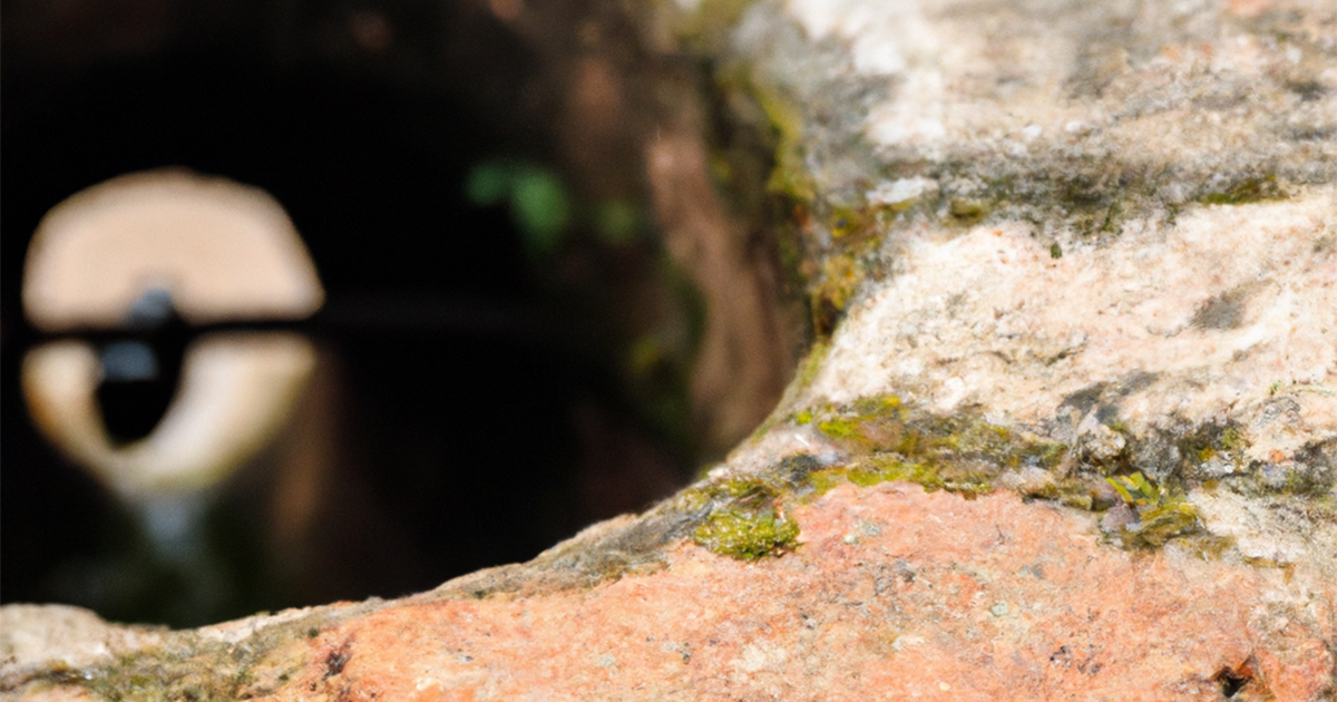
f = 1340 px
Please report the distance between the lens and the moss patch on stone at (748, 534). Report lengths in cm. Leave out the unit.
33.4
